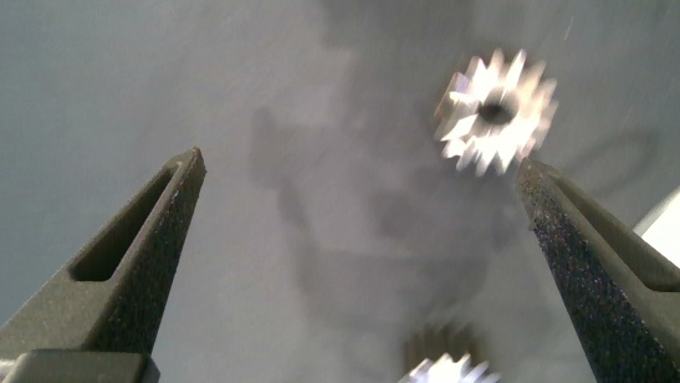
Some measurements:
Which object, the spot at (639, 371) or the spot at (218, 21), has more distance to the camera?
spot at (218, 21)
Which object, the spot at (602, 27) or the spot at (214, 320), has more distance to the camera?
spot at (214, 320)
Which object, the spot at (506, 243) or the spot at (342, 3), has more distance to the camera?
spot at (506, 243)
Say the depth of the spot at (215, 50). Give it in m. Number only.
0.180
